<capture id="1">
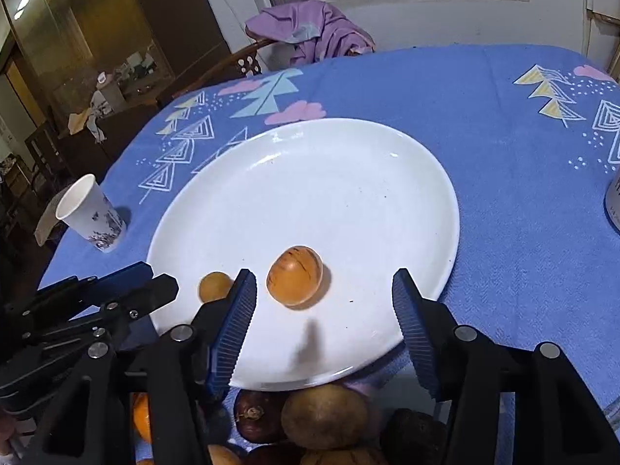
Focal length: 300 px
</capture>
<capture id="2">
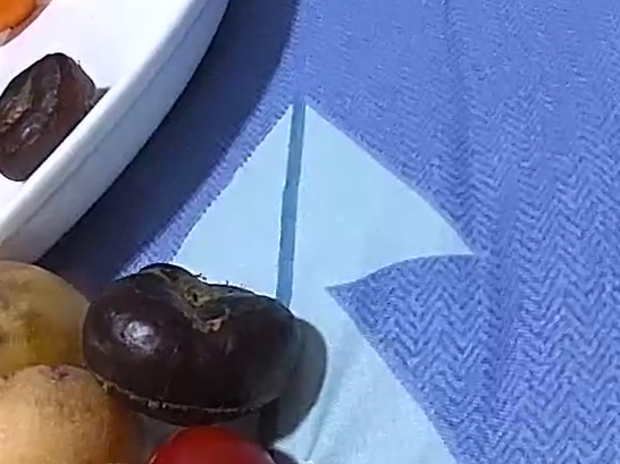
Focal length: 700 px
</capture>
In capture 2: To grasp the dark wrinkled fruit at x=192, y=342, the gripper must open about 27 mm.
